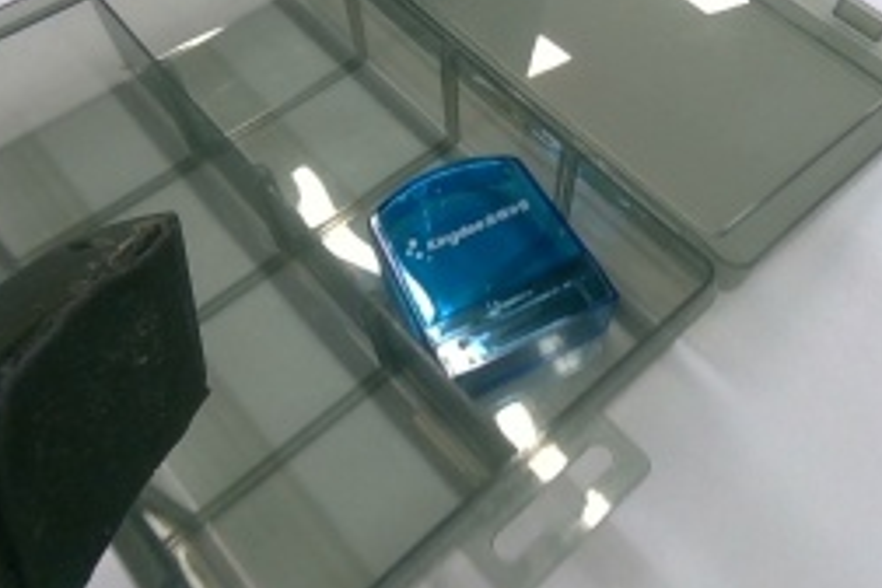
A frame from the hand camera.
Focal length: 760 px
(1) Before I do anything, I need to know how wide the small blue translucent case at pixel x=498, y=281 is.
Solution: 5 cm.
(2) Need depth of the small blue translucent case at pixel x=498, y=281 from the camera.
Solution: 20 cm.
